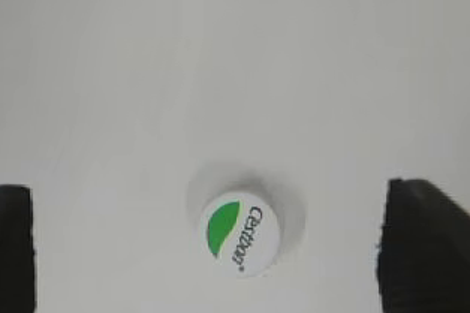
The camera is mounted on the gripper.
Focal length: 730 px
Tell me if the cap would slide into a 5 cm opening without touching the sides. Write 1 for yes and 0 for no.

1

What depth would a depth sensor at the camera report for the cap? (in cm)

25.7 cm

